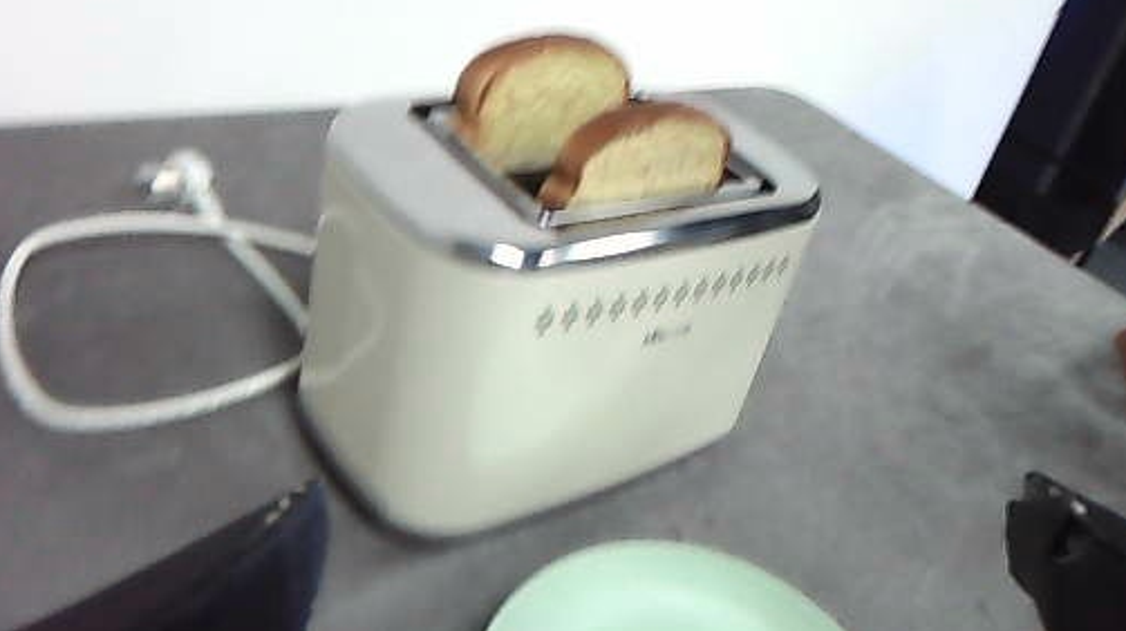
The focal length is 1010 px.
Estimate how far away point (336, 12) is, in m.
0.854
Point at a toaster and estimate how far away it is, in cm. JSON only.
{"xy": [511, 359], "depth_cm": 44.5}
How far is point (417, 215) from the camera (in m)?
0.425
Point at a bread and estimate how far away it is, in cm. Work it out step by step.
Location: (645, 148)
Edge pixels: (627, 107), (637, 198)
Span in the image = sqrt((637 - 627)^2 + (198 - 107)^2) = 92 px
Actual span: about 4.5 cm
Depth = focal length * actual span / span in the image = 1010 * 4.5 / 92 = 49.4 cm
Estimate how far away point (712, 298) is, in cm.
51.4
